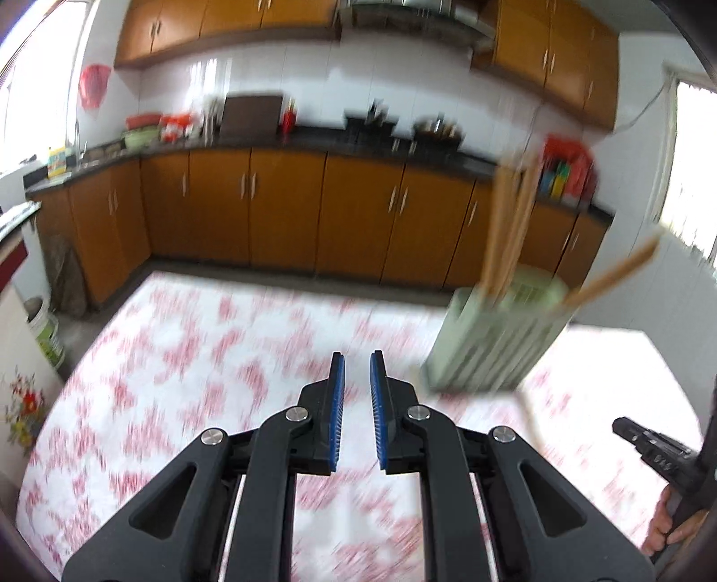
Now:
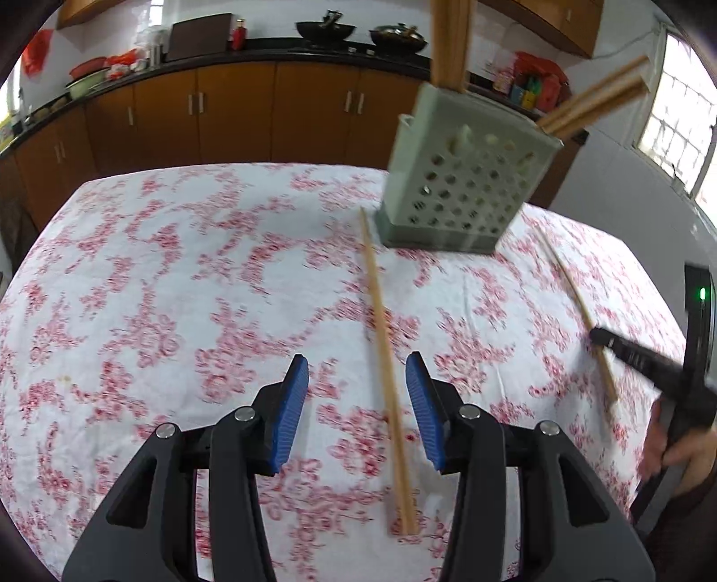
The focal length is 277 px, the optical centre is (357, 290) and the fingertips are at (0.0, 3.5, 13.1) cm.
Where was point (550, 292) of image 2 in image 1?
[556, 421]
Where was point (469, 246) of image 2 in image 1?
[496, 388]
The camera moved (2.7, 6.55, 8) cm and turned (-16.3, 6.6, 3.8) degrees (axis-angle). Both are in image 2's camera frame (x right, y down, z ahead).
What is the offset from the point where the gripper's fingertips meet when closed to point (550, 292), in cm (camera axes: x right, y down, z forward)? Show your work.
Match in image 1: (556, 421)
Lens distortion: too large to triangulate
Depth by eye ≈ 24.7 cm
Right of the camera ≈ 20.9 cm
Down from the camera ≈ 0.1 cm
From the fingertips = (right, down, depth) − fingertips = (20.9, 0.1, 24.7) − (0.0, 3.5, 13.1) = (20.9, -3.4, 11.6) cm
If I closed now, would that point be between the fingertips? no
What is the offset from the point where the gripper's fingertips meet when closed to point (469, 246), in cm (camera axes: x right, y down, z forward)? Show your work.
Match in image 1: (496, 388)
Lens distortion: too large to triangulate
Depth by eye ≈ 25.2 cm
Right of the camera ≈ 10.9 cm
Down from the camera ≈ -4.3 cm
From the fingertips = (right, down, depth) − fingertips = (10.9, -4.3, 25.2) − (0.0, 3.5, 13.1) = (10.9, -7.8, 12.1) cm
If I closed now, would that point be between the fingertips? no
